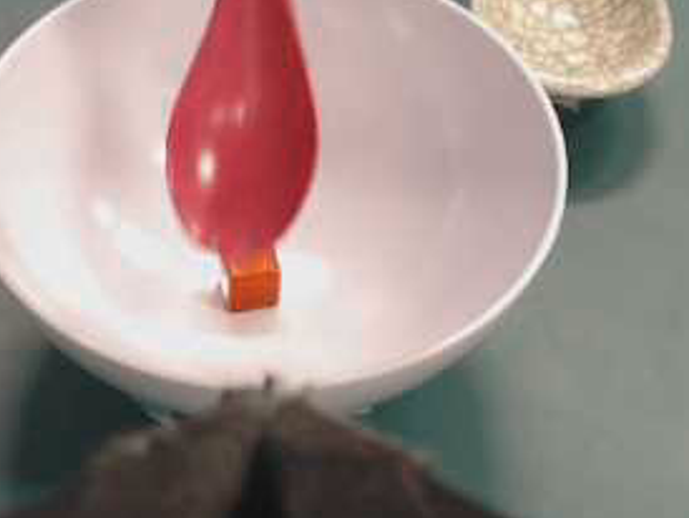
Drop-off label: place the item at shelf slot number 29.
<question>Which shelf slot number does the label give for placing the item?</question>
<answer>The label gives shelf slot number 29.</answer>
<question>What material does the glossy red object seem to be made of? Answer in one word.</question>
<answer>Plastic</answer>
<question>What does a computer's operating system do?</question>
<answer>An operating system manages the computer's hardware and lets other programs run on it.</answer>
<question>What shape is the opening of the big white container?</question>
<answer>The opening of the big white container is round.</answer>
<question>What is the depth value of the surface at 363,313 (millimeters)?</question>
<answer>approx. 305 mm</answer>
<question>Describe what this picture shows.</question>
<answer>A red, rounded object hangs over a small orange cube inside a white bowl on a greenish-grey surface, with a patterned dish behind and a dark gripper at the bottom edge.</answer>
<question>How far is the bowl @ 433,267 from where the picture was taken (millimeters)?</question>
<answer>approx. 297 mm</answer>
